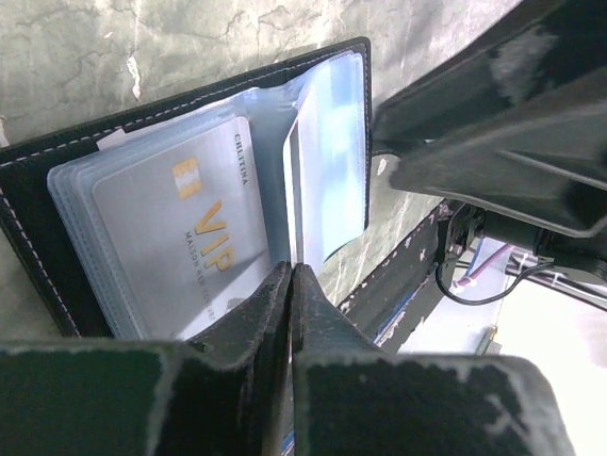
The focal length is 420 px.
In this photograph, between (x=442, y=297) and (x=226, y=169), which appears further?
(x=442, y=297)

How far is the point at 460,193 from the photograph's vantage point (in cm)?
15.3

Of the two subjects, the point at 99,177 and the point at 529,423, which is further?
the point at 99,177

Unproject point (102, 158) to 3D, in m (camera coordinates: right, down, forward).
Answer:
(-0.050, -0.017, 0.104)

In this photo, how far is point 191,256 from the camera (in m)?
0.133

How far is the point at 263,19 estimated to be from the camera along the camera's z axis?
0.467 ft

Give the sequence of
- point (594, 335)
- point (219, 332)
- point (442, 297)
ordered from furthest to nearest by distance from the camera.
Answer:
point (594, 335), point (442, 297), point (219, 332)

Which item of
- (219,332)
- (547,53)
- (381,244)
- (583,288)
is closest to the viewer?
(219,332)

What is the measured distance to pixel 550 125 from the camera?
125 millimetres

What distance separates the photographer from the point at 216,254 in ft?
0.465

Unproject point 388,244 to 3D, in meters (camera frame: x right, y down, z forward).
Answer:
(0.058, 0.011, 0.286)

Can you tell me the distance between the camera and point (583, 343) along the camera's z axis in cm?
90.2

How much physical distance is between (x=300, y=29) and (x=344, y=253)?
12.3 centimetres

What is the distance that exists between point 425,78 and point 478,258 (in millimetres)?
391

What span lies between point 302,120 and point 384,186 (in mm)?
118

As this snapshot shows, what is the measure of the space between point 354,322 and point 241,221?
0.156 metres

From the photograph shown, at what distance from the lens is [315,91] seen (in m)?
0.160

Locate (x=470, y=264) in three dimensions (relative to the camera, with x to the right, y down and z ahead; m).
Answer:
(0.196, 0.043, 0.487)

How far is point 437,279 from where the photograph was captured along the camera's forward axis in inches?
14.38

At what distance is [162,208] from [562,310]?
1.007 meters

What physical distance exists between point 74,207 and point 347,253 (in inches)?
6.40

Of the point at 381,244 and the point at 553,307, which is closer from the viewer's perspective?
the point at 381,244

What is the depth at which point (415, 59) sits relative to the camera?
0.775ft
